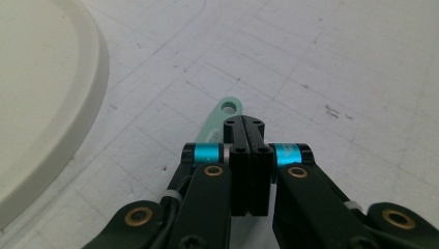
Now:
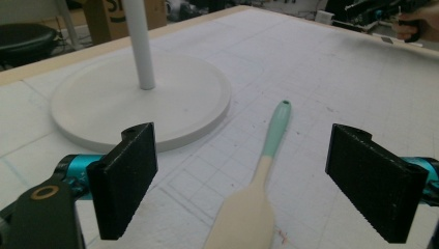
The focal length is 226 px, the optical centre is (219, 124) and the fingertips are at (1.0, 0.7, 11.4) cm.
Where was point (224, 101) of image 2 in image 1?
[68, 112]
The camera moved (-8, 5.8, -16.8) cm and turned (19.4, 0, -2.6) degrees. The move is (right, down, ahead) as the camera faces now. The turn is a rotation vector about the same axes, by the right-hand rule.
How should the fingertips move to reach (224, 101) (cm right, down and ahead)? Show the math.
In image 1: (68, 112)
Lens distortion: small
With the camera's turn undone = (68, 112) rotated by (-19.4, 0, 2.6) degrees = (62, 183)
Disparity in x = 62 − 224 = -162 px
Pixels from centre = 62 − 219 = -157 px
Depth = (focal length × move right − pixels from centre × move ahead) ÷ disparity = (226 × (-8) − (-157) × (-16.8)) ÷ (-162) = (-1808 − 2637.6) ÷ (-162) = -4445.6 ÷ (-162) = 27.4 cm
Right of the camera = (x − centre x) × depth ÷ focal length = (224 − 219) × 27.4 ÷ 226 = 0.6 cm
Down from the camera = (y − centre y) × depth ÷ focal length = (101 − 124) × 27.4 ÷ 226 = -2.8 cm
From the fingertips = (right, down, depth) − fingertips = (0.6, -2.8, 27.4) − (1.0, 0.7, 11.4) = (-0.4, -3.5, 16.0) cm
Would the fingertips close on that exact spot? no
